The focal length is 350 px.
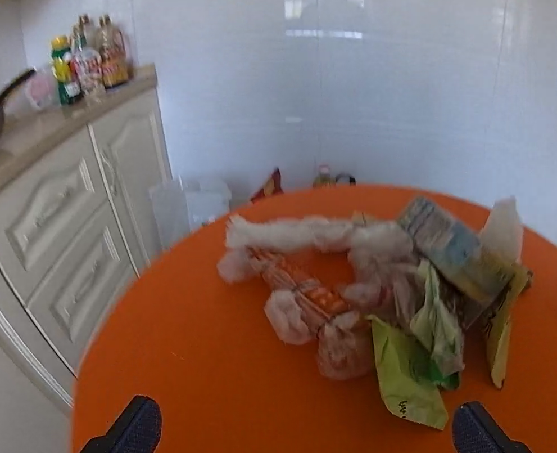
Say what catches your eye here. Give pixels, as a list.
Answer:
- green wrapper (406, 377)

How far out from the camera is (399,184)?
1.193 m

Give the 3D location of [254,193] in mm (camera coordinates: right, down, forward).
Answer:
(-91, -129, 1345)

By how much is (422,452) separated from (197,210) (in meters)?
0.998

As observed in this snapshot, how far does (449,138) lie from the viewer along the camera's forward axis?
104.7cm

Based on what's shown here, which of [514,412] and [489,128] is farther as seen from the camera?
[489,128]

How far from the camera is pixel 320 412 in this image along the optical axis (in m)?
0.257

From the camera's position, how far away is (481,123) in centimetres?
98.4

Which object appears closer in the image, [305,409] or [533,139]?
[305,409]

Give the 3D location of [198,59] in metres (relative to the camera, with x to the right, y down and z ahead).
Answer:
(-0.273, -0.576, 1.075)

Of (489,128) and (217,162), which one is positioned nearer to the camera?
(489,128)

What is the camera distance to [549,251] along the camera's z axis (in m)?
0.385

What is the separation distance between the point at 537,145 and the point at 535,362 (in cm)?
104.4

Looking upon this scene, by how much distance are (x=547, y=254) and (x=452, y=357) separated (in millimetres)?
287

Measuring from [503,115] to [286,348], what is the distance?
1.086 metres

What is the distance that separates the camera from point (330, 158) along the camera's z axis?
120.1cm

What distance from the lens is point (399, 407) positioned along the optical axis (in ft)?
0.760

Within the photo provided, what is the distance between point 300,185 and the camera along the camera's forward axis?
1289 mm
